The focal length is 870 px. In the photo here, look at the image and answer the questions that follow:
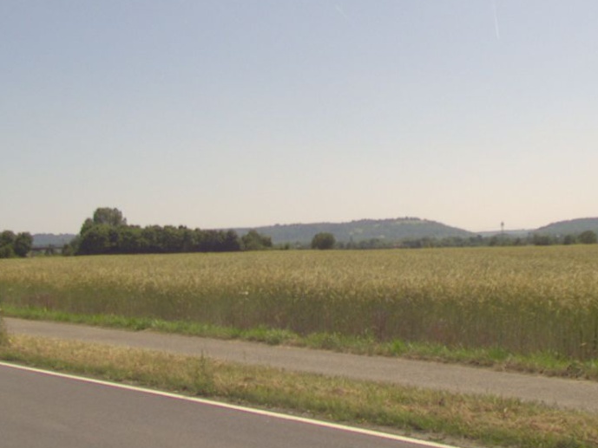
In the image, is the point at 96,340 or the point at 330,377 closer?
the point at 330,377

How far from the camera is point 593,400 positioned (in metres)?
9.93

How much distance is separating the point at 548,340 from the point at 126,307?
13.0 metres

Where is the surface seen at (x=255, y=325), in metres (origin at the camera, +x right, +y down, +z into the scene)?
(-1.01, 2.28, 19.80)

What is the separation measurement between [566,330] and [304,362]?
4.35 m

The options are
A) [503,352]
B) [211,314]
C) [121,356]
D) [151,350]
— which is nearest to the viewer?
[503,352]

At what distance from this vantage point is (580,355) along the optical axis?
14008 mm

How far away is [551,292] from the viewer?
1487 centimetres

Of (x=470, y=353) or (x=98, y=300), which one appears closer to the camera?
(x=470, y=353)

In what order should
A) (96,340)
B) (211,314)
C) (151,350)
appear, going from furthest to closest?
(211,314)
(96,340)
(151,350)

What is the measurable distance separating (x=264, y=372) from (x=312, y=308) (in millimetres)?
7780

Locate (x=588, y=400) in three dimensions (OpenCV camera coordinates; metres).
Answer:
(3.32, 1.98, 10.01)

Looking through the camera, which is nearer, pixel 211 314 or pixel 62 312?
pixel 211 314

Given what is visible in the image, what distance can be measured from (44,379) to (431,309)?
747cm

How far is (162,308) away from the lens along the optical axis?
22771mm

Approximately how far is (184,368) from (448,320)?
229 inches

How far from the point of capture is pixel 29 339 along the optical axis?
18.1m

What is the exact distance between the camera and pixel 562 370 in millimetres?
12268

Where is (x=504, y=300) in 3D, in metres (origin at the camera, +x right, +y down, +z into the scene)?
(3.66, 1.32, 15.51)

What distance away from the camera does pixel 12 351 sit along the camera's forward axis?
49.3 ft

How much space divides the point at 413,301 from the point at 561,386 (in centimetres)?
627

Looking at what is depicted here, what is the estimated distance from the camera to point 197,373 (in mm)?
11599

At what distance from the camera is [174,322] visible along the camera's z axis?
22.1m
